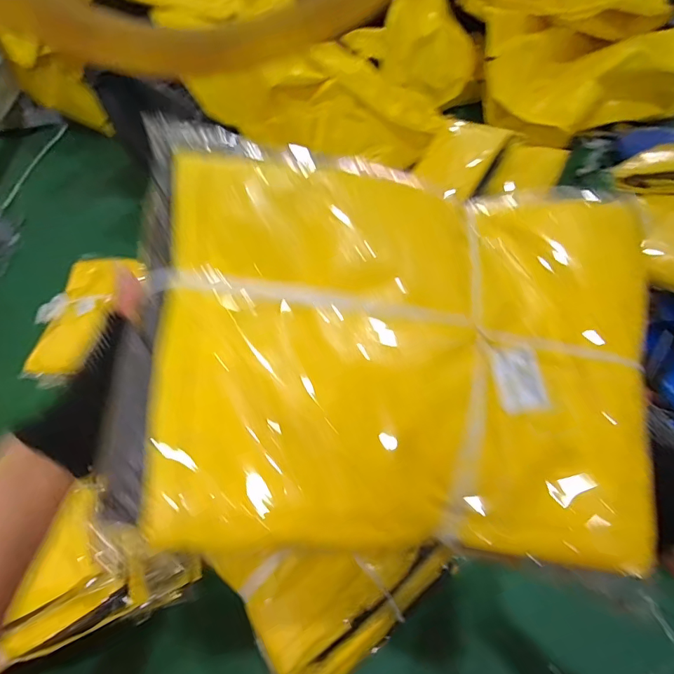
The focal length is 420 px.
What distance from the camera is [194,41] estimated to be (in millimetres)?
1142

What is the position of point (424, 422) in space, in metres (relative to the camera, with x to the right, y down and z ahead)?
(0.051, 0.050, 0.238)

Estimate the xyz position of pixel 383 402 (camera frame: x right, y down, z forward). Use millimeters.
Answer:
(27, 38, 239)

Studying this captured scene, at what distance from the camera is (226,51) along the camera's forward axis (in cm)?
114.5

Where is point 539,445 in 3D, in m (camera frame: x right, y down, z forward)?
(0.121, 0.065, 0.241)

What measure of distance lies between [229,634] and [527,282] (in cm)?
63.0

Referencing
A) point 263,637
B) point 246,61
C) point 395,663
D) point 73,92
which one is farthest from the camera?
point 73,92

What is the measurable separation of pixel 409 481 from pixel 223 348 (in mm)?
132

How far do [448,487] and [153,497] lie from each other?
0.551ft

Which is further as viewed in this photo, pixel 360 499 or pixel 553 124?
pixel 553 124

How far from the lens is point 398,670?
1.771 feet

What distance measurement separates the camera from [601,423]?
24.1 cm

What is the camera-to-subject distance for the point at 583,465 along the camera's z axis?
0.237m

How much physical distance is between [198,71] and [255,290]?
1.158m

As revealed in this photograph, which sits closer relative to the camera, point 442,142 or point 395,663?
point 395,663

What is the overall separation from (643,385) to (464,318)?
0.126m

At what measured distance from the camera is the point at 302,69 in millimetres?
1235

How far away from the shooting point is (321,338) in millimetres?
245

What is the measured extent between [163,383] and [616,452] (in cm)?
26.6

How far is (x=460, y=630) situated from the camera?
0.557 m

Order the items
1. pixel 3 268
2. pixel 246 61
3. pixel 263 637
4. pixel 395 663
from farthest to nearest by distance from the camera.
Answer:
1. pixel 3 268
2. pixel 246 61
3. pixel 395 663
4. pixel 263 637

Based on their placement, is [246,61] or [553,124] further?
[553,124]

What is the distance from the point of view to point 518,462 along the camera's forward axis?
240 mm
